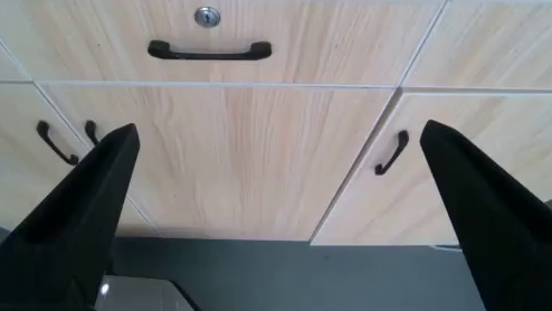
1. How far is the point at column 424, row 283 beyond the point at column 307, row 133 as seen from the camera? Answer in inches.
Approximately 21.6 inches
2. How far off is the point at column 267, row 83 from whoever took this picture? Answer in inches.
Approximately 17.9 inches
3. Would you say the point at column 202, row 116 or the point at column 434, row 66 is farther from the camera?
The point at column 202, row 116
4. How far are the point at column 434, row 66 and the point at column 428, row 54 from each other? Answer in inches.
Approximately 1.1 inches
